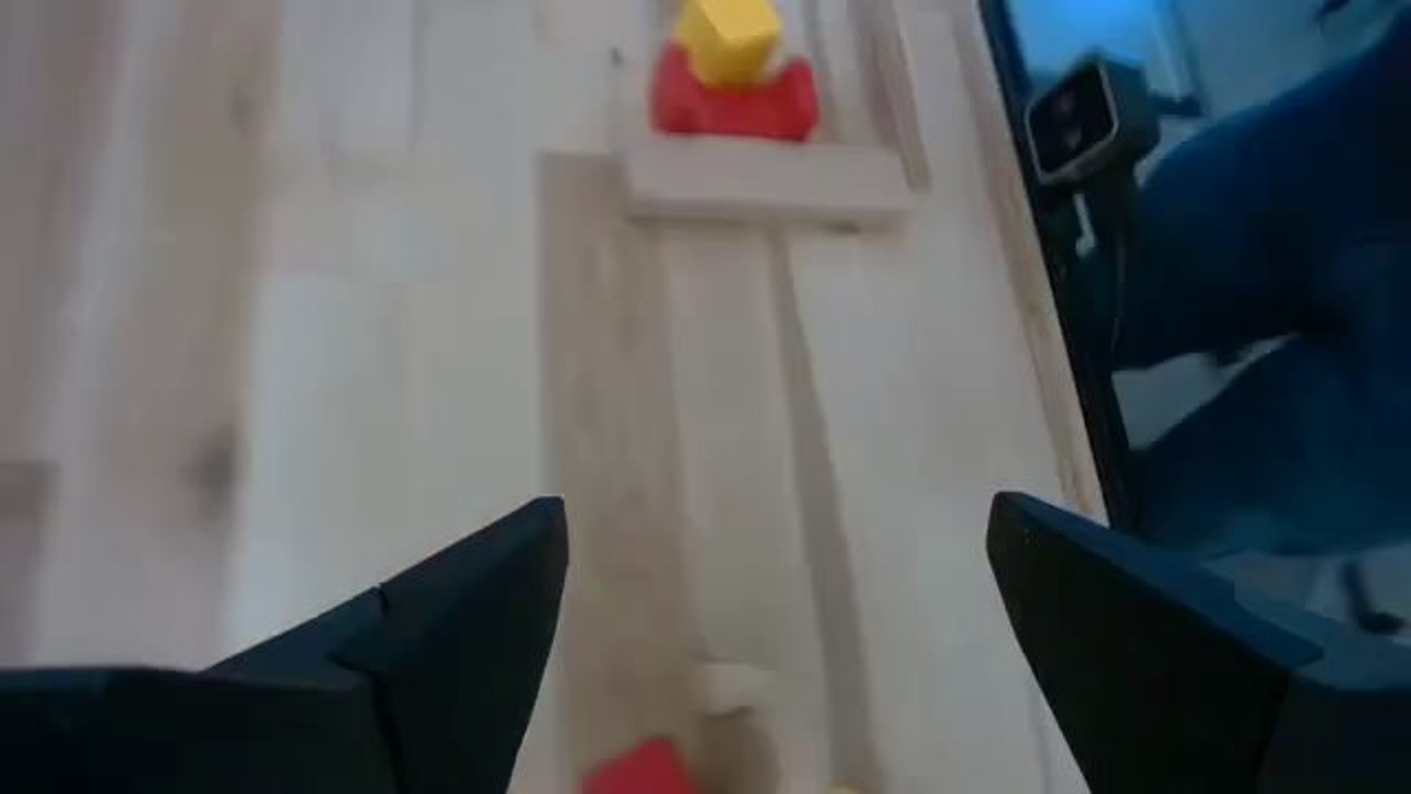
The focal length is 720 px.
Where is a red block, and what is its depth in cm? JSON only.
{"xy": [772, 109], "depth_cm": 28.6}
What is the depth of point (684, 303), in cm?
27.0
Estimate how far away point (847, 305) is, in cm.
29.2
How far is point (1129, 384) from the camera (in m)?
0.325
